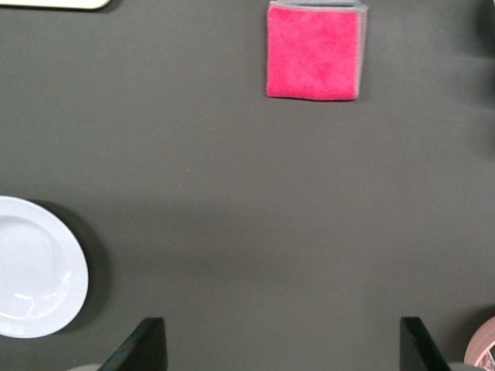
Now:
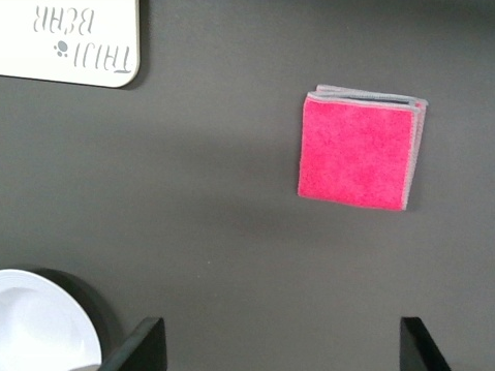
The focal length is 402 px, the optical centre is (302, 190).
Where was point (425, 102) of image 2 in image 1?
[365, 6]
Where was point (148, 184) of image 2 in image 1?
[127, 101]
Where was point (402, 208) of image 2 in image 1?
[355, 96]
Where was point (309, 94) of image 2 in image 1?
[271, 2]
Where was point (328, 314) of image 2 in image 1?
[299, 205]
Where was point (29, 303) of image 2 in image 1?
[8, 234]
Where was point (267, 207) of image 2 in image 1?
[239, 111]
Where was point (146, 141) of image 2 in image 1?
[124, 59]
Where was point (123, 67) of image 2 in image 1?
out of view
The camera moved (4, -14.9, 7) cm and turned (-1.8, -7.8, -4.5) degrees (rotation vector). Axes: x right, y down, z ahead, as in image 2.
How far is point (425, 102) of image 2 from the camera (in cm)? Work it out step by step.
Same point in image 1: (365, 6)
Lens distortion: small
Without the rotation = (365, 6) rotated by (1.8, 7.8, 4.5) degrees = (440, -8)
Parallax in y = -8 − 102 = -110 px
Pixels from centre = -8 − 190 = -198 px
Depth = (focal length × move down − pixels from centre × move ahead) ÷ parallax = (402 × (-14.9) − (-198) × 7) ÷ (-110) = (-5989.8 − (-1386)) ÷ (-110) = -4603.8 ÷ (-110) = 41.9 cm
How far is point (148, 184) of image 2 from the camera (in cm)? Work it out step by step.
Same point in image 1: (127, 101)
Lens distortion: small
Without the rotation = (127, 101) rotated by (1.8, 7.8, 4.5) degrees = (195, 81)
Parallax in y = 81 − 184 = -103 px
Pixels from centre = 81 − 190 = -109 px
Depth = (focal length × move down − pixels from centre × move ahead) ÷ parallax = (402 × (-14.9) − (-109) × 7) ÷ (-103) = (-5989.8 − (-763)) ÷ (-103) = -5226.8 ÷ (-103) = 50.7 cm
